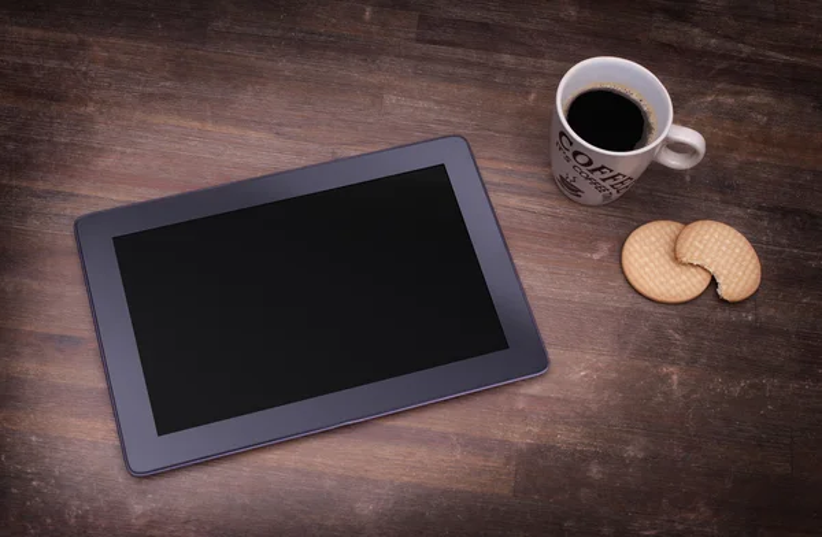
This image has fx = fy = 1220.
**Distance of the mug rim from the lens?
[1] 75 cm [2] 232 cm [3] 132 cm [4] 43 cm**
1

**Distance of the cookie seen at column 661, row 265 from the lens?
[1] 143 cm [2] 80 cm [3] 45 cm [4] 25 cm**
2

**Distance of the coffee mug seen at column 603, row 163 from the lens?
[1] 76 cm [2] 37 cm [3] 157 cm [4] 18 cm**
1

